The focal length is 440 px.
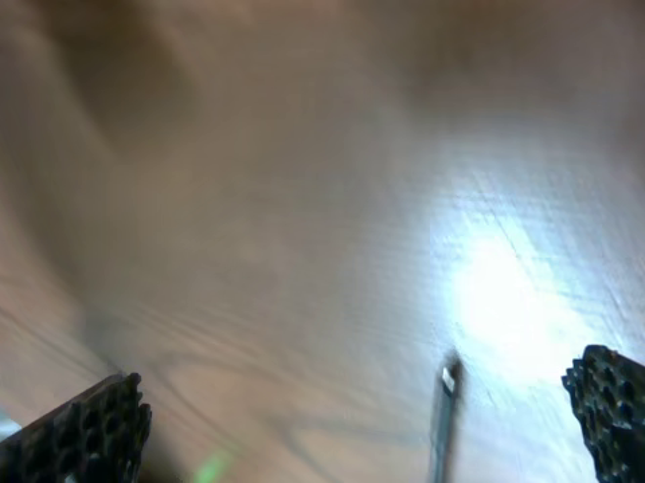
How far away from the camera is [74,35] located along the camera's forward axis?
0.23m

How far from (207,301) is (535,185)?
18.5cm

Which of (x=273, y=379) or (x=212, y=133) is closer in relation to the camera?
(x=212, y=133)

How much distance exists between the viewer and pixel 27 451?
0.07 metres

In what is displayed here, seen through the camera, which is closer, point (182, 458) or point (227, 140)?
point (227, 140)

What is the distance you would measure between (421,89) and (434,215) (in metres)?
0.04

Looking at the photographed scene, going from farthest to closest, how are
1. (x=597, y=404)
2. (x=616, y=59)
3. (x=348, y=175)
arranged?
(x=348, y=175), (x=616, y=59), (x=597, y=404)

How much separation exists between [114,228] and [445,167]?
8.50 inches

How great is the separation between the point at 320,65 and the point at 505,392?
5.66 inches

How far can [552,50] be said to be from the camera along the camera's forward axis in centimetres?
11.8

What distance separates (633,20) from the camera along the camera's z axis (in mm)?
106

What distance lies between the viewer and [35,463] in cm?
6.6

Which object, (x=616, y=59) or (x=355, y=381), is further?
(x=355, y=381)

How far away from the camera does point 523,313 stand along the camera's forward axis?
0.498 feet

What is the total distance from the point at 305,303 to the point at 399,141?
3.67 inches

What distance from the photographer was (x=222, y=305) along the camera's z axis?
0.809 feet

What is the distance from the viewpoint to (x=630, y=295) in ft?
0.43

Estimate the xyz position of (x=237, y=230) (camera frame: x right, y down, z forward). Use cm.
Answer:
(-4.2, -0.6, 21.6)

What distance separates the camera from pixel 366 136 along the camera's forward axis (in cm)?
15.9

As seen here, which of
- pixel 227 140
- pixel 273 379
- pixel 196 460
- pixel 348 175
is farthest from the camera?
pixel 196 460

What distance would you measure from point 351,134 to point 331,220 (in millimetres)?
38

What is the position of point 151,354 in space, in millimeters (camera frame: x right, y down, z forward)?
(-122, 81, 316)

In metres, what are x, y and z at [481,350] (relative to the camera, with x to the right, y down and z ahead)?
(0.062, 0.042, 0.166)
